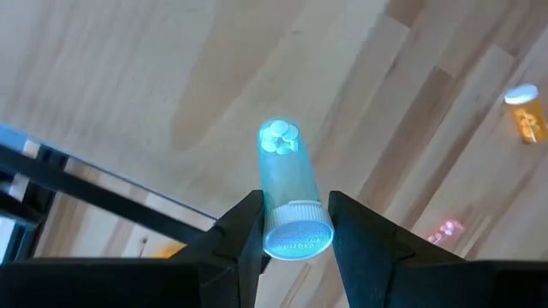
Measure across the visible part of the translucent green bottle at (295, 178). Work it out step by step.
Real size: about 5.7 cm
Edges: (293, 123), (299, 259)
Apparent size = sqrt((299 - 293)^2 + (259 - 123)^2) = 136 px
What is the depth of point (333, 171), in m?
0.33
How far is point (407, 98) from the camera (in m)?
0.31
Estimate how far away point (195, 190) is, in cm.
16.9
